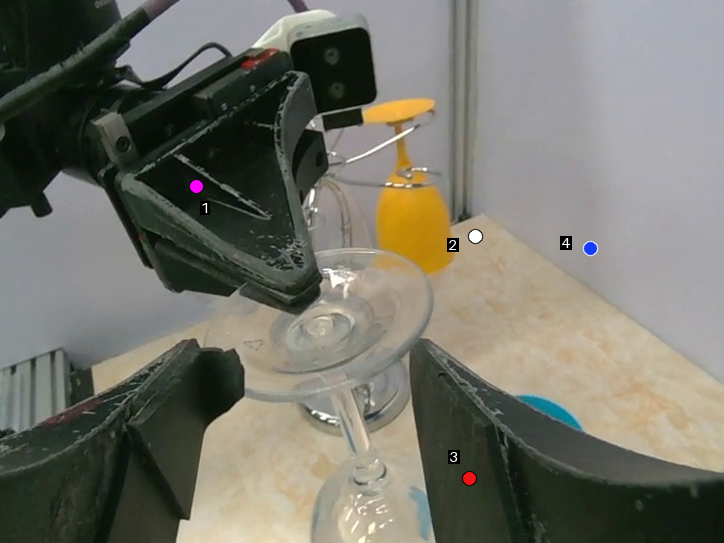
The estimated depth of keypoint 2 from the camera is 93.1 cm.
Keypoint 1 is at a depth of 19.9 cm.
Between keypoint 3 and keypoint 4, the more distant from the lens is keypoint 4.
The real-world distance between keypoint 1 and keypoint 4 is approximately 69.1 cm.
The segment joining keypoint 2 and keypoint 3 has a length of 85.5 cm.
